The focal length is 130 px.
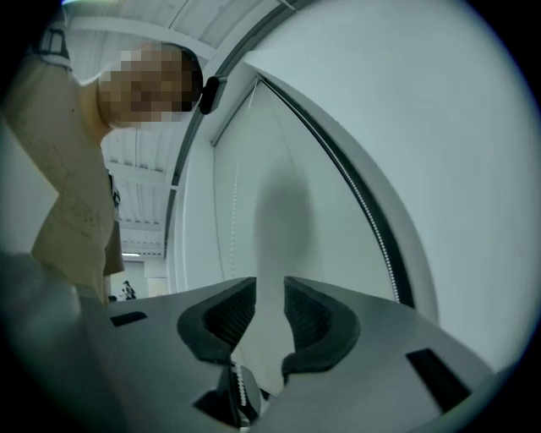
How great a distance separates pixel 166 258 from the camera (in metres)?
4.525

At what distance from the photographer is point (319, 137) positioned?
367 millimetres

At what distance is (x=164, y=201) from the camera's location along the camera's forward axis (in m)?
1.826

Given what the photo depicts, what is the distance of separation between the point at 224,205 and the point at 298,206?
529 mm

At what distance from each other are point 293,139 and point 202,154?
0.900 m

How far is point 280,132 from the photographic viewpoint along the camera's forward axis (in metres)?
0.503

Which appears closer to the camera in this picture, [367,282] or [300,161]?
[367,282]

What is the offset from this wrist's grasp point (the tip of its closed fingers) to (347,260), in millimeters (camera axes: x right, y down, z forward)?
(196, 59, 162)

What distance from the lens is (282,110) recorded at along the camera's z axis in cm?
51.0

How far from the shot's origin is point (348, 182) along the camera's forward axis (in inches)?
11.53

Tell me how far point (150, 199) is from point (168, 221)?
0.676 meters

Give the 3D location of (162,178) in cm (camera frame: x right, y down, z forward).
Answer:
(-155.0, -52.1, 151.5)

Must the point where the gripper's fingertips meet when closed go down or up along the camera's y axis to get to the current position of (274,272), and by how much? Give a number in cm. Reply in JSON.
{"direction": "down", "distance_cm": 14.8}

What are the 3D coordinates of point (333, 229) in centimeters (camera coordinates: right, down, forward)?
(16.8, 3.9, 30.7)

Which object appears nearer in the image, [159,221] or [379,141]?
[379,141]

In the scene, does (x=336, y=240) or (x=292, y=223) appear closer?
(x=336, y=240)

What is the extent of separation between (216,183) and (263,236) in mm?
645

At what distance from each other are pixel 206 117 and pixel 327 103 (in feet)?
3.500

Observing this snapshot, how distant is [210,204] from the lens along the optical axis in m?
0.831

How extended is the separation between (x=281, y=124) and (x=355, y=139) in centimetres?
34.8

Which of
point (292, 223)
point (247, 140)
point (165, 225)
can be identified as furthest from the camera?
point (165, 225)

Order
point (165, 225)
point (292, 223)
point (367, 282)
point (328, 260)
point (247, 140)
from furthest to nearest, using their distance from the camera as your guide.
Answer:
1. point (165, 225)
2. point (247, 140)
3. point (292, 223)
4. point (328, 260)
5. point (367, 282)

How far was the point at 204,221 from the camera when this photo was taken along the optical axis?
2.440 feet

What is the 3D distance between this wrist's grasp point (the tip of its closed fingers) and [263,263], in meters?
0.374

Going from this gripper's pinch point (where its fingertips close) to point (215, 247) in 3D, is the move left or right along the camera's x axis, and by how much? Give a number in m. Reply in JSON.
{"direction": "left", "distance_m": 0.309}

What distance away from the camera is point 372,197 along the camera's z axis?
0.802ft

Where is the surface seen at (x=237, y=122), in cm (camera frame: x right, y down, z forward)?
(-23.7, -71.7, 85.0)
